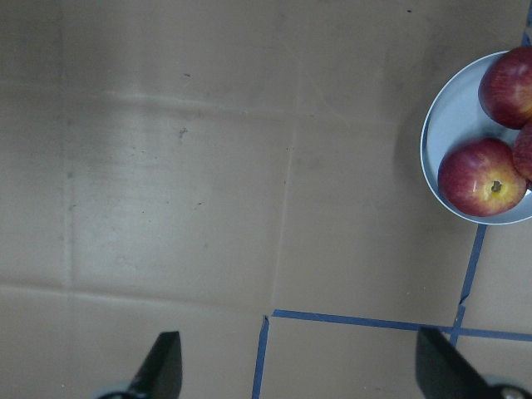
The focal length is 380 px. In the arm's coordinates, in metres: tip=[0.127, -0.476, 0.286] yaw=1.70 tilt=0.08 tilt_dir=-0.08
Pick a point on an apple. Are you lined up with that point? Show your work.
Apple: pixel (479, 180)
Where the gripper would land: (283, 207)
Gap right in the picture ≈ 0.185 m
Gap up in the picture ≈ 0.037 m
Picture right, in the arm's axes = (cos(yaw), sin(yaw)) = (cos(1.70), sin(1.70)) = (-0.129, 0.992)
Picture up, in the arm's axes = (-sin(yaw), cos(yaw)) = (-0.992, -0.129)
Move = gap right * picture right + gap up * picture up = 0.185 * (-0.129, 0.992) + 0.037 * (-0.992, -0.129) = (-0.061, 0.179) m
New position = tip + move = (0.127, -0.476) + (-0.061, 0.179) = (0.066, -0.297) m
Length of the move = sqrt((-0.061)^2 + 0.179^2) = 0.189 m
Lined up (within 0.02 m)? 0.189 >= 0.02, so no
